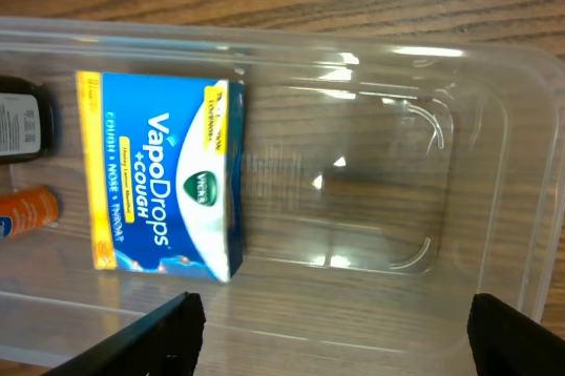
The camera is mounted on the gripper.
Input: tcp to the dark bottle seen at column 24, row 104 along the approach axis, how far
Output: 133 mm.
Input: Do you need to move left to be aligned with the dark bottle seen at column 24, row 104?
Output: Yes.
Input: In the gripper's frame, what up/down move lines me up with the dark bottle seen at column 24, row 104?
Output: 32 mm up.
